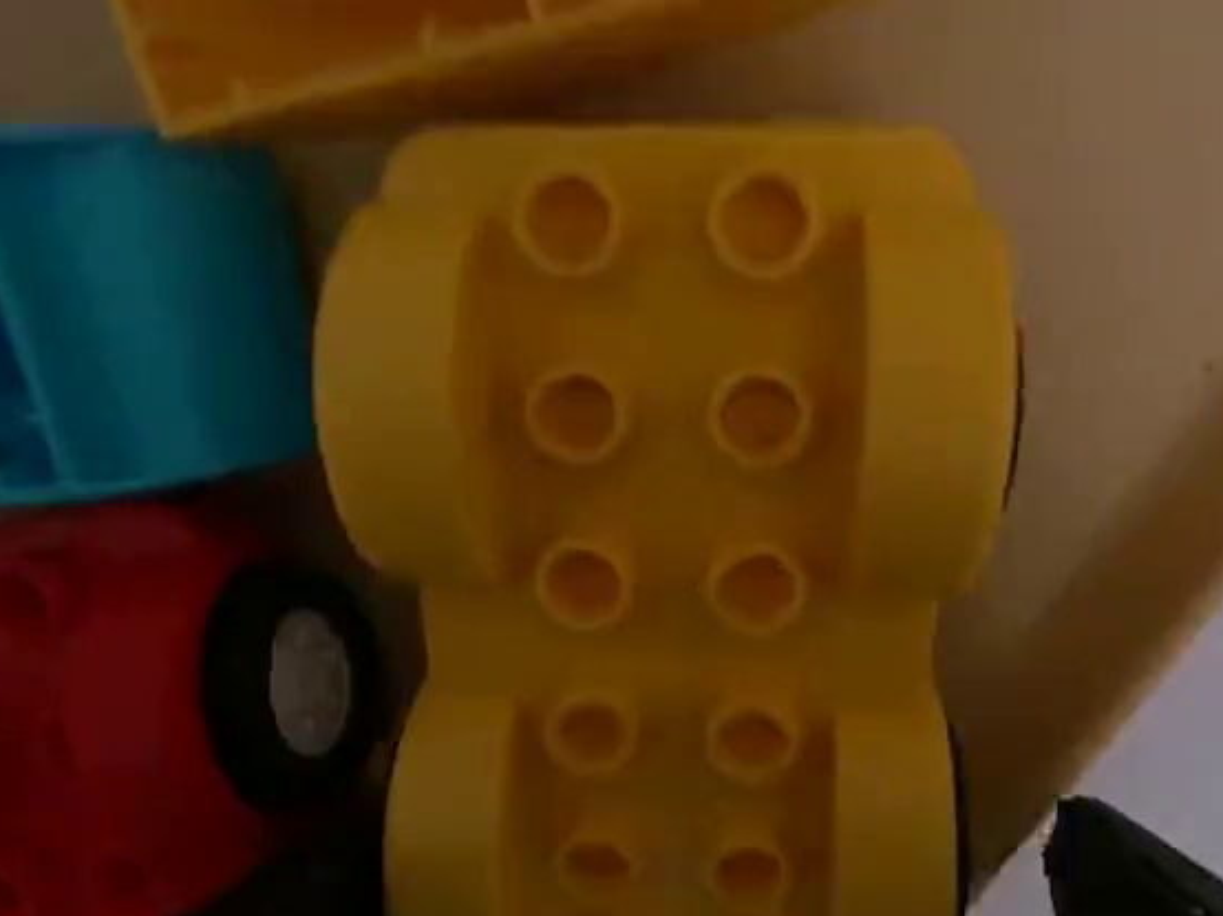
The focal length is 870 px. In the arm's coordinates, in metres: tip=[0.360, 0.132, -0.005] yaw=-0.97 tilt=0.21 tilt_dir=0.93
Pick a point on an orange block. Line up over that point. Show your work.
Orange block: at (435, 47)
Going straight down, the gripper lands at: (723, 850)
Error right in the image ≈ -0.023 m
Error up in the image ≈ 0.079 m
Image right, in the arm's axes = (cos(yaw), sin(yaw)) = (cos(-0.97), sin(-0.97)) = (0.565, -0.825)
Image up, in the arm's axes = (-sin(yaw), cos(yaw)) = (0.825, 0.565)
Move = error right × image right + error up × image up = -0.023 × (0.565, -0.825) + 0.079 × (0.825, 0.565) = (0.052, 0.064) m
Target = tip + move = (0.360, 0.132) + (0.052, 0.064) = (0.412, 0.196) m
Distance to move = √(0.052² + 0.064²) = 0.082 m
Lined up to begin with (within 0.02 m)? 0.082 ≥ 0.02, so no
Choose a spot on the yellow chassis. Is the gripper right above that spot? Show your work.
Yellow chassis: at (676, 643)
Going straight down, the gripper lands at: (723, 850)
Error right in the image ≈ -0.004 m
Error up in the image ≈ 0.028 m
Image right, in the arm's axes = (cos(yaw), sin(yaw)) = (cos(-0.97), sin(-0.97)) = (0.565, -0.825)
Image up, in the arm's axes = (-sin(yaw), cos(yaw)) = (0.825, 0.565)
Move = error right × image right + error up × image up = -0.004 × (0.565, -0.825) + 0.028 × (0.825, 0.565) = (0.021, 0.019) m
Target = tip + move = (0.360, 0.132) + (0.021, 0.019) = (0.381, 0.151) m
Distance to move = √(0.021² + 0.019²) = 0.028 m
Lined up (within 0.02 m)? 0.028 ≥ 0.02, so no
